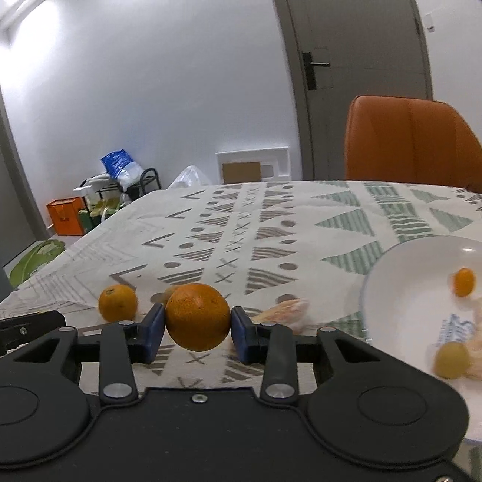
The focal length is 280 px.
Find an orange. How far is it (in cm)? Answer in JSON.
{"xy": [198, 315], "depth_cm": 11.8}
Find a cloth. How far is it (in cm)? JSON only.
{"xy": [266, 243], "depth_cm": 31.8}
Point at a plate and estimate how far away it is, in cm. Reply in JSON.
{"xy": [406, 298], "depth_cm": 17.9}
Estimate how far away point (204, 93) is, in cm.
154.6
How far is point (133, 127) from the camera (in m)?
1.83
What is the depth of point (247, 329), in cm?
10.2
